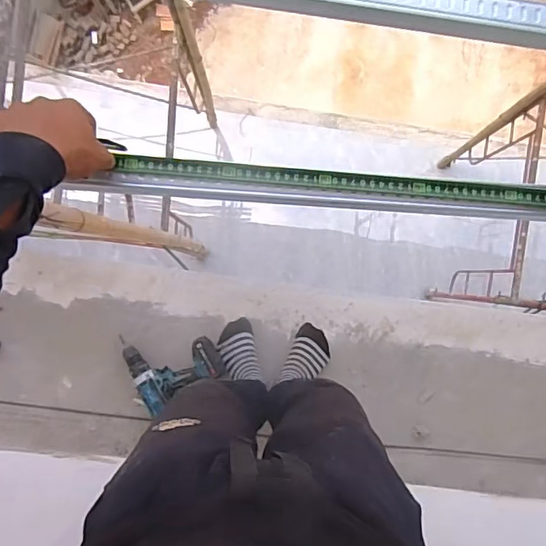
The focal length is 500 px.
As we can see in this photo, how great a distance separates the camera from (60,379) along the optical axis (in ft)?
4.28

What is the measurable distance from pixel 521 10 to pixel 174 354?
1.05 m

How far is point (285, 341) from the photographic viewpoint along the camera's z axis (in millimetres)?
1293

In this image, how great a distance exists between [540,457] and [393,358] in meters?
0.45

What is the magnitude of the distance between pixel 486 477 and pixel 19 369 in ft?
4.08

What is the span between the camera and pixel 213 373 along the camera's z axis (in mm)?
1224

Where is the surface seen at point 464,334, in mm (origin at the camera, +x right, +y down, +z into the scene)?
(532, 171, 1350)

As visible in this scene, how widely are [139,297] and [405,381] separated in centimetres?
73.7

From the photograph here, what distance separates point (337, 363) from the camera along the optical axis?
1.31 metres

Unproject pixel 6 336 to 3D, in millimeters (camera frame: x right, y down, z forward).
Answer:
(-648, 156, 1295)

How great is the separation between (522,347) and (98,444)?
3.697ft

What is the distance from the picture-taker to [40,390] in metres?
1.29

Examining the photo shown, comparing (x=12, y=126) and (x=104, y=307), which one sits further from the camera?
(x=104, y=307)

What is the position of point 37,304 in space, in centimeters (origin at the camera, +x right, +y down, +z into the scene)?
(-58.0, 7.9, 130.9)

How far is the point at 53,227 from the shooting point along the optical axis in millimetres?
1258

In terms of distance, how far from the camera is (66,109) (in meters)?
0.45

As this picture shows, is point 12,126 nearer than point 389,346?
Yes

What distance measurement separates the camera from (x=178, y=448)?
0.55m

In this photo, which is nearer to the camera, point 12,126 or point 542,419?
point 12,126

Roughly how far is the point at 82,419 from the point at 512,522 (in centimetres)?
110.7

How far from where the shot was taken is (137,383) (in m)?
1.25
